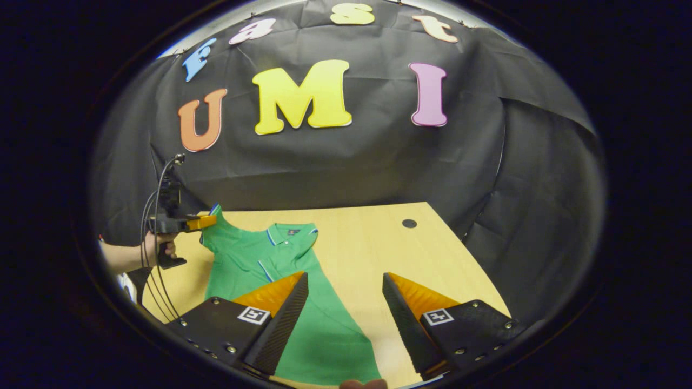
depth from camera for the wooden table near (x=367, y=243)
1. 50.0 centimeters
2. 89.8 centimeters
1

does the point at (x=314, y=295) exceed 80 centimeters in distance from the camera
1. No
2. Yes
1

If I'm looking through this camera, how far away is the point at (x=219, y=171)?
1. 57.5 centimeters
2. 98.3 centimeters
1

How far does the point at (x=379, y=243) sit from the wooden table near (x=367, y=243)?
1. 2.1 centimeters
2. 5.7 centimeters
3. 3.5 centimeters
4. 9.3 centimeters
3

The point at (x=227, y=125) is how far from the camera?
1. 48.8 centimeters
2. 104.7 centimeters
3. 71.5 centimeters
1

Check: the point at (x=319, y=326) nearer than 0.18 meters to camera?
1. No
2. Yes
1

